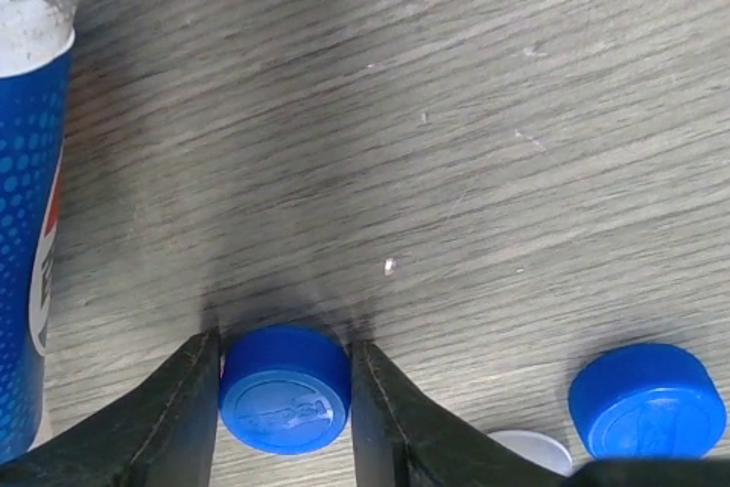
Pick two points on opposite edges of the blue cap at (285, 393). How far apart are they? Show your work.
Physical span: about 3.0 cm
Edge pixels: (285, 326), (285, 454)
Span in pixels = 454 - 326 = 128 px
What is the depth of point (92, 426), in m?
0.094
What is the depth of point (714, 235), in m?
0.126
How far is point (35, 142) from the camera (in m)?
0.089
